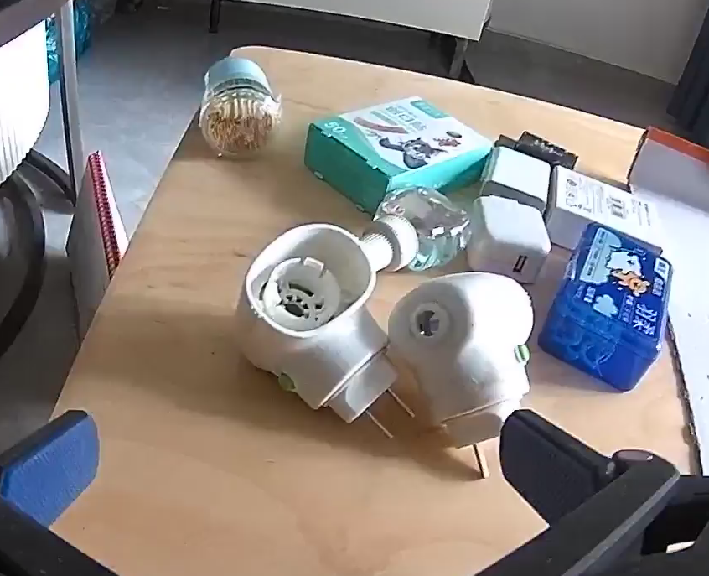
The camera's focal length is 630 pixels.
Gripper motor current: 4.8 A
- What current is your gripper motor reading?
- My gripper motor current reads 4.8 A.
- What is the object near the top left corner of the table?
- A clear jar of thin wooden sticks
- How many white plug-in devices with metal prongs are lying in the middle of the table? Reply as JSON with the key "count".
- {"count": 2}
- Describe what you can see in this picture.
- A wooden table holds two white plug-in devices, a small bottle of clear liquid, white adapters, several boxes and a jar of thin sticks, with gripper jaws in the foreground.
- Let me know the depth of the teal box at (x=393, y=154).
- 35.1cm
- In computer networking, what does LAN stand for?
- Local area network
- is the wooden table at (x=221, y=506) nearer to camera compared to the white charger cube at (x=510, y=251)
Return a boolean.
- True
